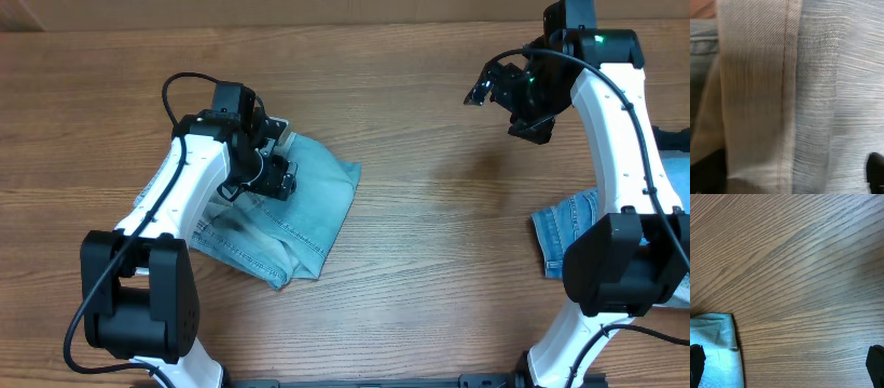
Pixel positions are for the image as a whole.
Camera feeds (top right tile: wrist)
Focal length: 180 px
Q: Where does the shorts at (870, 84) sit laterally compared with the fingertips?
(1) right 2 inches
(2) left 2 inches
A: (1) right 2 inches
Q: From what the wrist cam shows, up or down to be dead-on the shorts at (870, 84)?
(1) up
(2) down
A: (1) up
Q: What's the distance to the shorts at (870, 84) from the camera position?
(1) 13 inches
(2) 4 inches
(3) 23 inches
(4) 8 inches
A: (2) 4 inches
